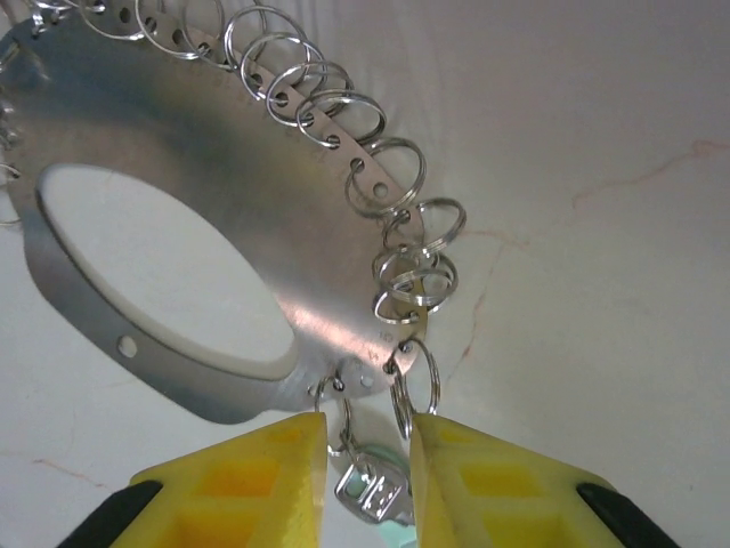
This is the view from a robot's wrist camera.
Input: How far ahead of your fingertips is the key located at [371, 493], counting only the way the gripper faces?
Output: 1.3 inches
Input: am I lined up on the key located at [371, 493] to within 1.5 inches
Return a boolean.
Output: false
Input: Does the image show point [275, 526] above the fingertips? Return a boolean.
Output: false
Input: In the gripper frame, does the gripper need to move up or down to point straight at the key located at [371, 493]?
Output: down
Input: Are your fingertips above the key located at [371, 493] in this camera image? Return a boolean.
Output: true
